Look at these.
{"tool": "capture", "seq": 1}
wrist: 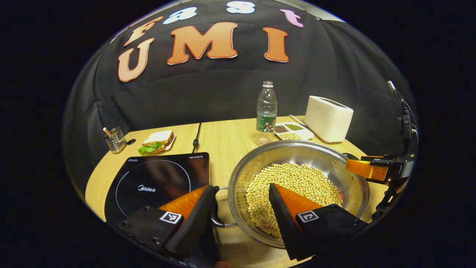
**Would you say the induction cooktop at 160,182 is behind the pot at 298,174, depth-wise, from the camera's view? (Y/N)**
N

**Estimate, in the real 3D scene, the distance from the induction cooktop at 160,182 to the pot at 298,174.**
307 millimeters

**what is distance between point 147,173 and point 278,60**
756 millimeters

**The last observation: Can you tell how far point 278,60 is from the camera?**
485 millimeters

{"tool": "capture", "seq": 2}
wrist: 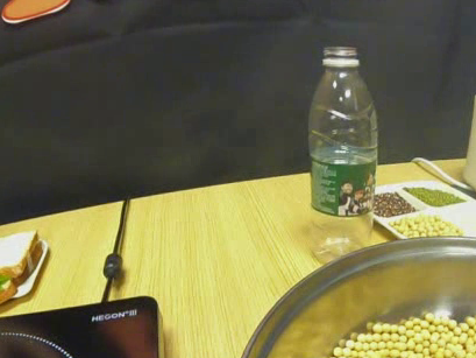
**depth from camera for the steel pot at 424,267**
234 millimeters

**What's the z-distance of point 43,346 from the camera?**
211 millimeters

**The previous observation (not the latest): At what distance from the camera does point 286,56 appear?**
468 millimeters

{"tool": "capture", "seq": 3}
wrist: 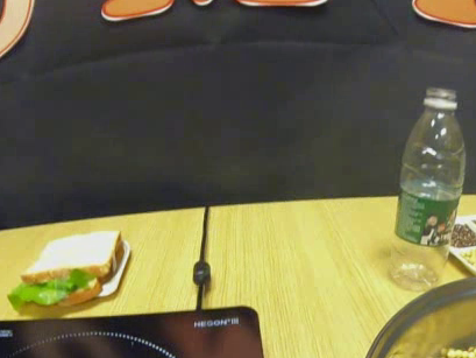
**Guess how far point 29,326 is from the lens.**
272 millimeters

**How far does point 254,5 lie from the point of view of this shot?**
546 millimeters

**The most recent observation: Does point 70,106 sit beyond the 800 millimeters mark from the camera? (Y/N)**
N

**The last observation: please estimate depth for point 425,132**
322 millimeters

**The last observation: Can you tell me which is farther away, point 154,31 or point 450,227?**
point 154,31

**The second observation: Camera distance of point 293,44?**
575 millimeters

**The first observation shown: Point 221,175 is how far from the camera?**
279 millimeters

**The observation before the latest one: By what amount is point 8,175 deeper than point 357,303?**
367 millimeters

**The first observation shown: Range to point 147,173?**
205 millimeters

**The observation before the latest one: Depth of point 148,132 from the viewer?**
616 millimeters

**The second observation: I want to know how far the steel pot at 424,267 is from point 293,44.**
471 millimeters

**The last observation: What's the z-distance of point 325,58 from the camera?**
578 millimeters

